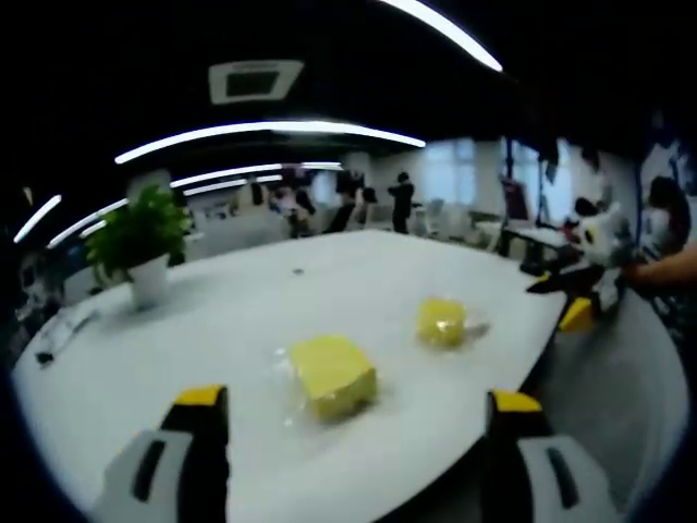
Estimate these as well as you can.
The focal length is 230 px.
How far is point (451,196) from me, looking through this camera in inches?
178.2 inches
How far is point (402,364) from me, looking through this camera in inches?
10.7 inches
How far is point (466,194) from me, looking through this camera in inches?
167.0 inches
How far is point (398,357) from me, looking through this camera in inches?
11.2 inches
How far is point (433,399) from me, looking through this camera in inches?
8.4 inches
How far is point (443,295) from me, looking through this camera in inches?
18.1 inches
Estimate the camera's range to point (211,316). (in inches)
15.5 inches
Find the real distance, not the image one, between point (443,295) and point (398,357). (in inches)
8.9 inches
